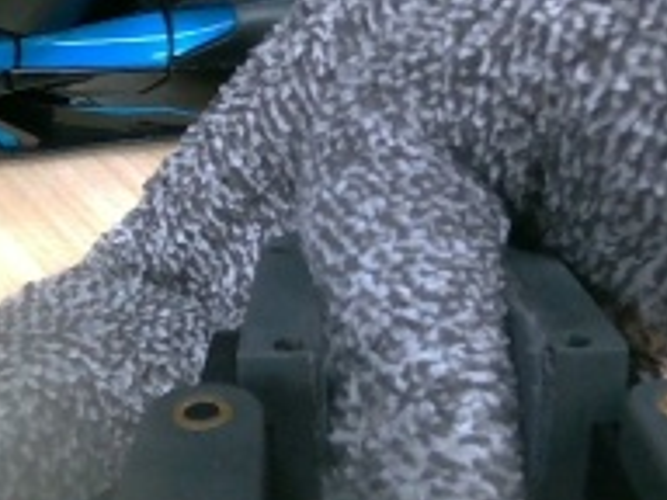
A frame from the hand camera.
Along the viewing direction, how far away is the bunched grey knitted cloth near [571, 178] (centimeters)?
around 7.5 centimeters
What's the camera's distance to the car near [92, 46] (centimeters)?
around 11.9 centimeters
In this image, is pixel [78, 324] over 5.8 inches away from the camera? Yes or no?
no
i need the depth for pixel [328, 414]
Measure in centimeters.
around 7.1 centimeters
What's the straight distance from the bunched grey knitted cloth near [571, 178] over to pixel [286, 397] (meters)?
around 0.035 meters
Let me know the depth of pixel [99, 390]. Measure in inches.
around 3.4 inches
